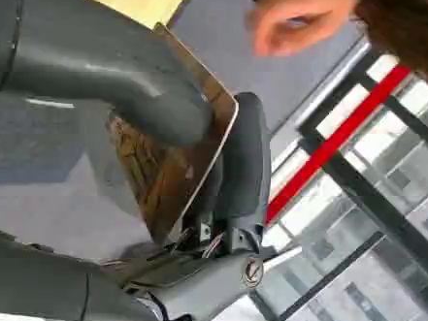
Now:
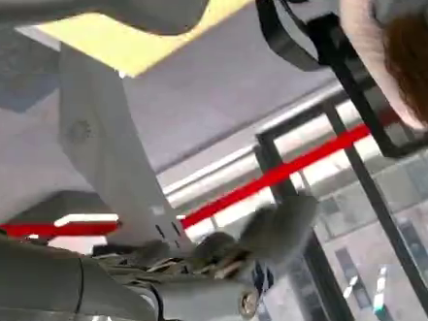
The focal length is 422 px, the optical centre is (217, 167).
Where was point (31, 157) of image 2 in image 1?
[87, 223]
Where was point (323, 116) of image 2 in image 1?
[357, 86]
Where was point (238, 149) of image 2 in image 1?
[284, 149]
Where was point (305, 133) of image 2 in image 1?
[343, 109]
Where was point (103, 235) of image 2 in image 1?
hidden
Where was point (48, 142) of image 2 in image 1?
[97, 203]
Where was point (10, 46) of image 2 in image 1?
[28, 119]
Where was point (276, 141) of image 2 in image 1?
[318, 127]
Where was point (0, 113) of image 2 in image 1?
[43, 189]
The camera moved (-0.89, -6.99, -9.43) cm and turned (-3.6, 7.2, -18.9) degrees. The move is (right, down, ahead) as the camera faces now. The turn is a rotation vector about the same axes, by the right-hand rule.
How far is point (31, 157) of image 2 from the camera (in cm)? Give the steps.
Match in image 1: (87, 223)
Lens distortion: small
With the camera's turn undone = (87, 223) rotated by (3.6, -7.2, 18.9) degrees = (20, 143)
Shift in y = 143 - 157 = -14 px
Pixels from centre = 143 - 167 = -24 px
Depth = (focal length * move down - pixels from centre * move ahead) / shift = (422 * (-6.99) - (-24) * (-9.43)) / (-14) = (-2949.78 - 226.32) / (-14) = -3176.1 / (-14) = 226.9 cm
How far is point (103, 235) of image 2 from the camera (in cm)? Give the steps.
Match in image 1: hidden, so can't triangulate
Depth ~ 132.5 cm
